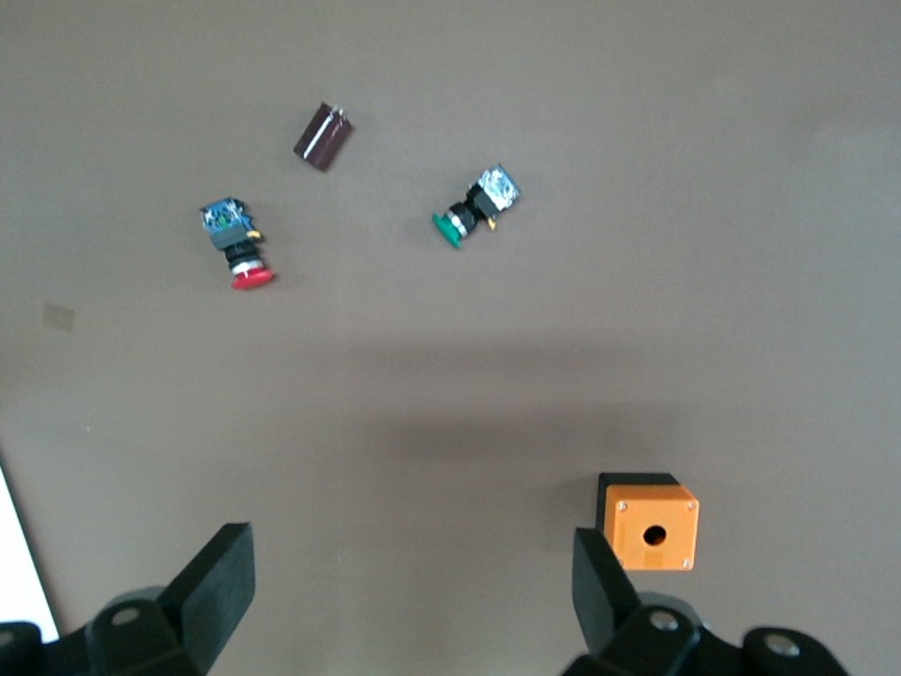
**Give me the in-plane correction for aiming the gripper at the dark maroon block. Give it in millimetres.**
Left: 98 mm, up: 205 mm.

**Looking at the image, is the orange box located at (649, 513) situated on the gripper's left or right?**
Right.

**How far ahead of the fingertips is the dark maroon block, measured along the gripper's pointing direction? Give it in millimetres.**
Around 345 mm.

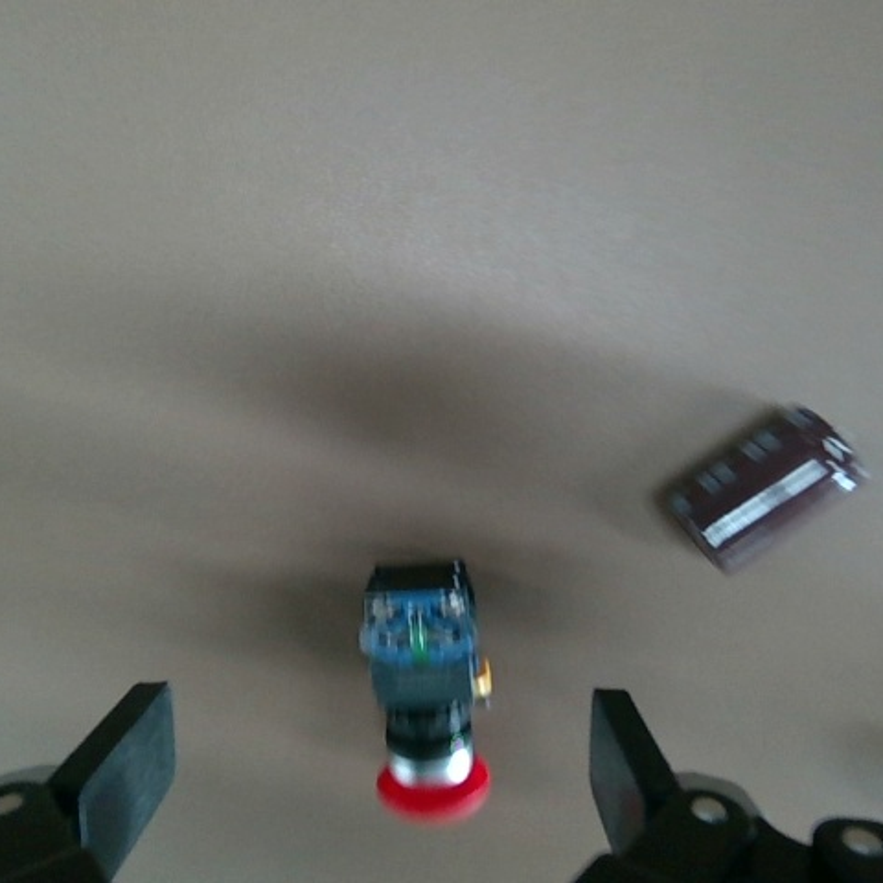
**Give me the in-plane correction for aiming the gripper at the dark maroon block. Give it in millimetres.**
Right: 119 mm, up: 47 mm.

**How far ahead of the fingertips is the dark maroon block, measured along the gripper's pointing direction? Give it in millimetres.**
Around 56 mm.

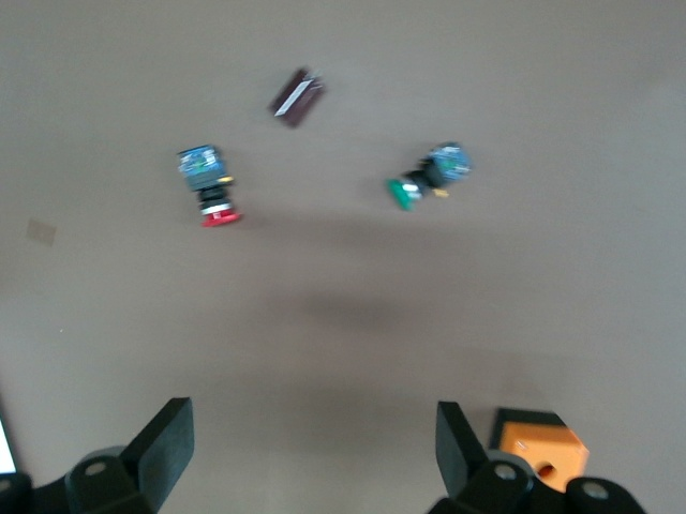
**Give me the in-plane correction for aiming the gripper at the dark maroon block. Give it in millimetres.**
Left: 27 mm, up: 193 mm.

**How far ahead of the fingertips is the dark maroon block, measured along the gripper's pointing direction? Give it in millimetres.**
Around 257 mm.

